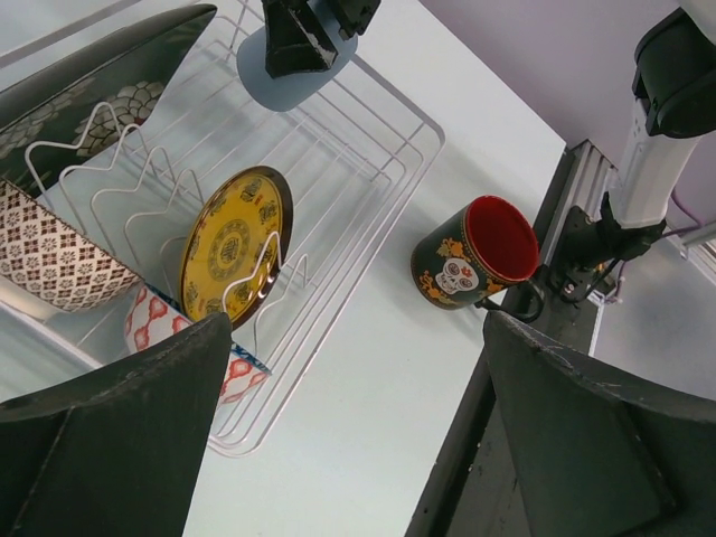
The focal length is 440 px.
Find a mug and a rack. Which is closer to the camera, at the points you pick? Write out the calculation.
Mug: at (468, 260), depth ≈ 46.8 cm
Rack: at (354, 151), depth ≈ 58.1 cm
Depths: 46.8 < 58.1
Answer: mug
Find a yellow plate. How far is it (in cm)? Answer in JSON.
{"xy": [252, 206], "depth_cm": 38.3}
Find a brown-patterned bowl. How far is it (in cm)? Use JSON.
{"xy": [48, 260], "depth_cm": 26.8}
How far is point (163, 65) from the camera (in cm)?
35.3
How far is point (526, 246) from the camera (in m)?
0.51
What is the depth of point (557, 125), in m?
0.90
